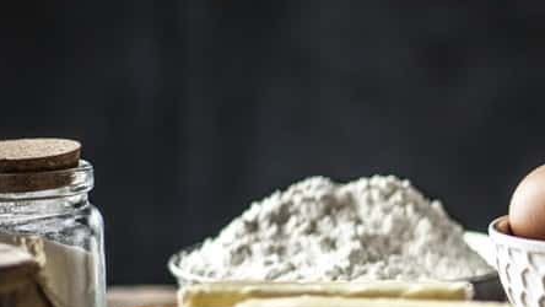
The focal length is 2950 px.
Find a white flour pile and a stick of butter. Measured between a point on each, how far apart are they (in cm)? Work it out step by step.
White flour pile: at (338, 237), depth ≈ 141.6 cm
Stick of butter: at (313, 290), depth ≈ 131.6 cm
Difference across the image ≈ 2.4 cm
Depth difference = 141.6 − 131.6 = 10.0 cm
Total distance = √(difference across the image² + depth difference²) = √(2.4² + 10.0²) = 10.3 cm
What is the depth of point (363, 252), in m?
1.406
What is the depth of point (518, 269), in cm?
135.0
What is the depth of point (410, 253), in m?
1.420
